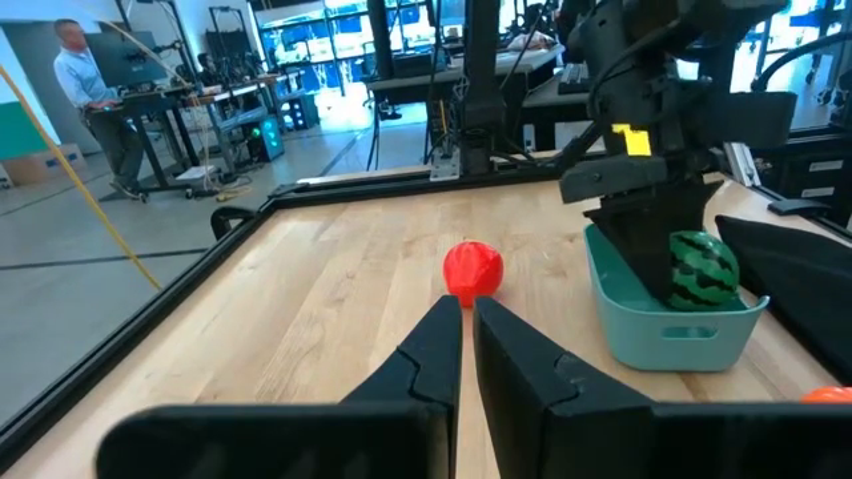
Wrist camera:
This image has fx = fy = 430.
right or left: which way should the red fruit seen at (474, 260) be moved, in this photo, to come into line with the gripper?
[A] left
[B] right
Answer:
[A]
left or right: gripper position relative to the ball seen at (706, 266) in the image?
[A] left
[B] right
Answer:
[A]
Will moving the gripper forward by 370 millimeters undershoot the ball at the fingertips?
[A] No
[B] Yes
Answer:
[A]
